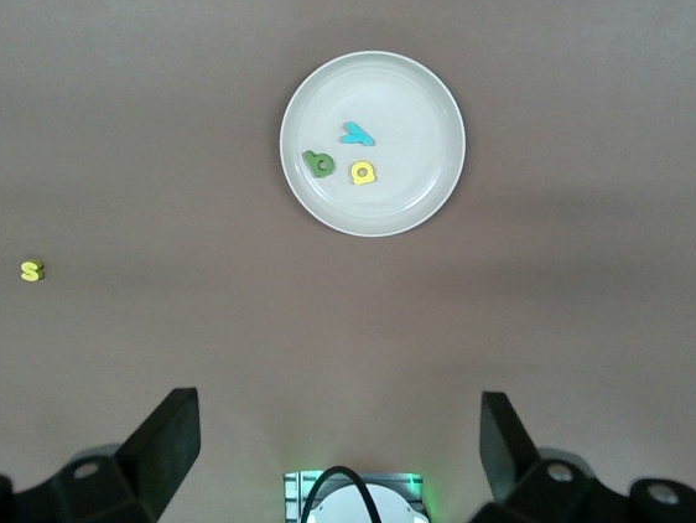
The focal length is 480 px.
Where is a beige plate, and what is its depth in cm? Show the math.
Pixel: (415, 195)
Edge pixels: (281, 135), (464, 152)
Span in pixels = √((464 − 281)² + (152 − 135)²) = 184 px
True span ≈ 19.8 cm
Distance = focal length × true span ÷ span in pixels = 480 × 19.8 ÷ 184 = 51.7 cm
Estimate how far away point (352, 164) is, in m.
0.537
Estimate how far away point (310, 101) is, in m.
0.511
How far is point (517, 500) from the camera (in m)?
0.096
